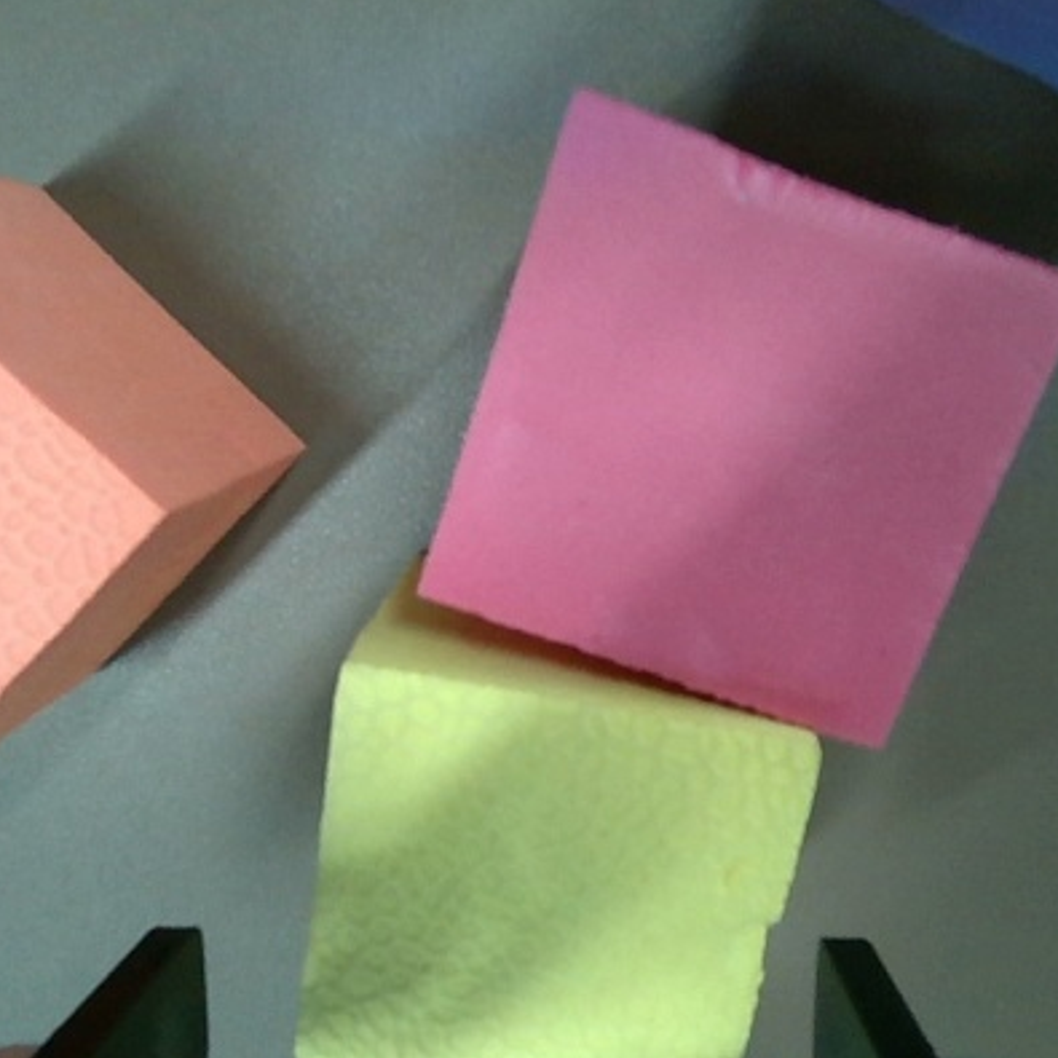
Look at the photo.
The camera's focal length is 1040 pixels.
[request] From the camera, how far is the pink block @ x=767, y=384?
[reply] 12 cm.
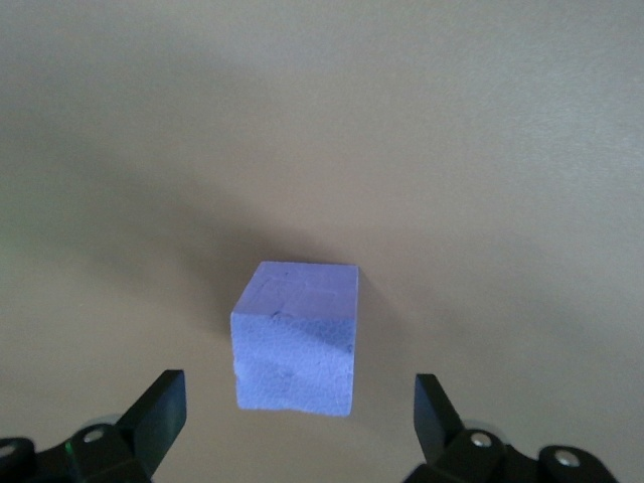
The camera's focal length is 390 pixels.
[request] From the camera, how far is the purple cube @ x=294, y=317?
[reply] 17 cm.
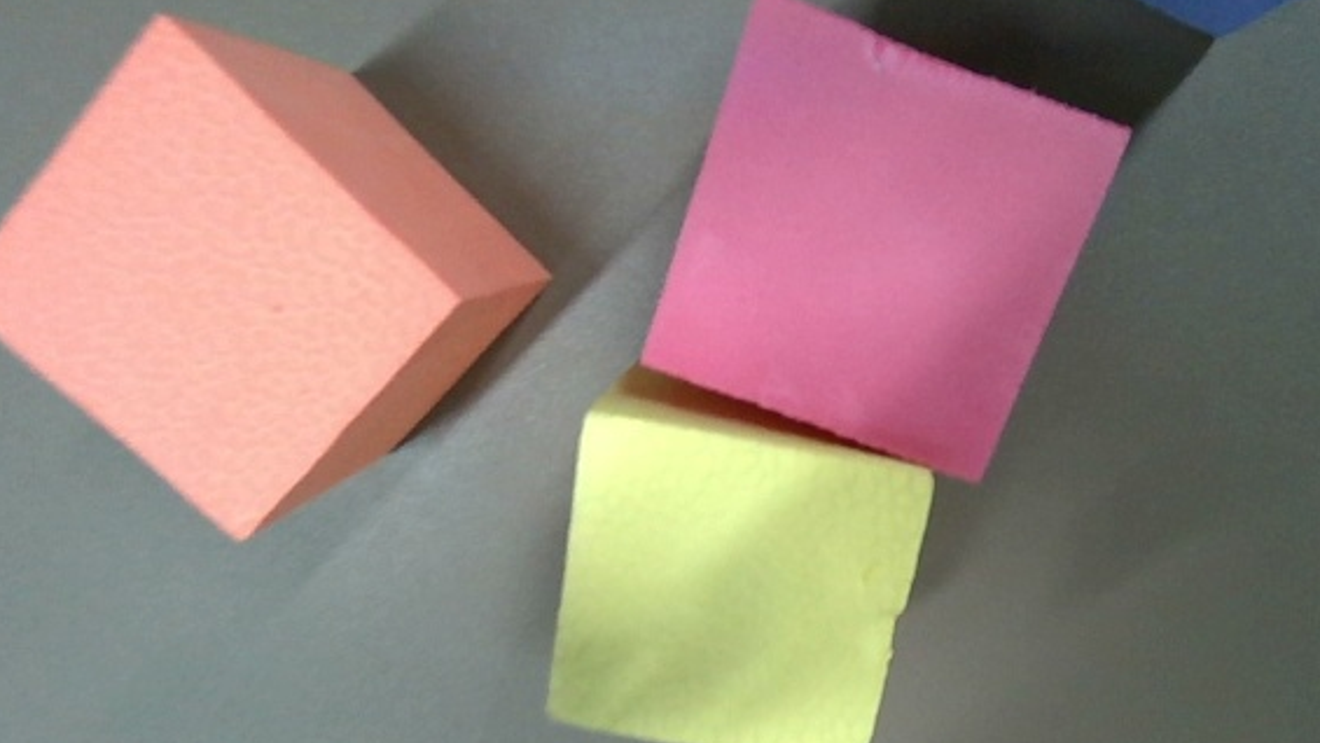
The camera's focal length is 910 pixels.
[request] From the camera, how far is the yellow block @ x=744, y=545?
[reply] 15 cm.
